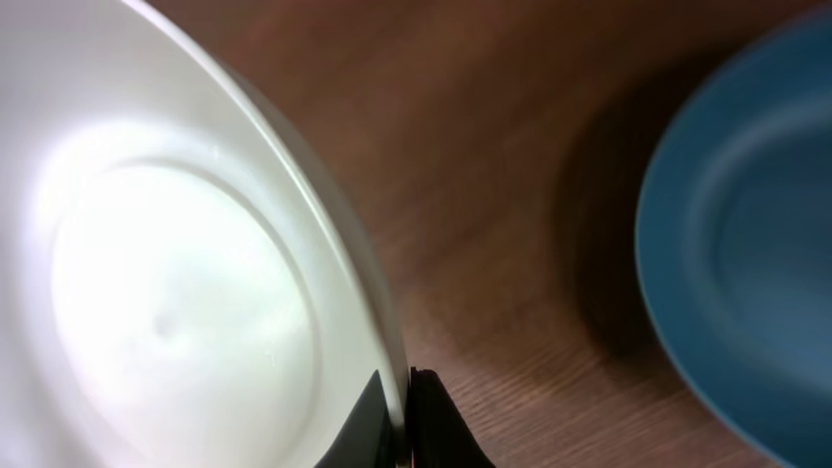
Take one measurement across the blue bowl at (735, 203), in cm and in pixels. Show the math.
Real size ≈ 16.6 cm
Edges: (733, 60), (733, 428)
Apparent size = 428 − 60 = 368 px
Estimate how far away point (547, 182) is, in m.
0.26
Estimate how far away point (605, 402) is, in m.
0.23
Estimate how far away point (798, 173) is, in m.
0.22
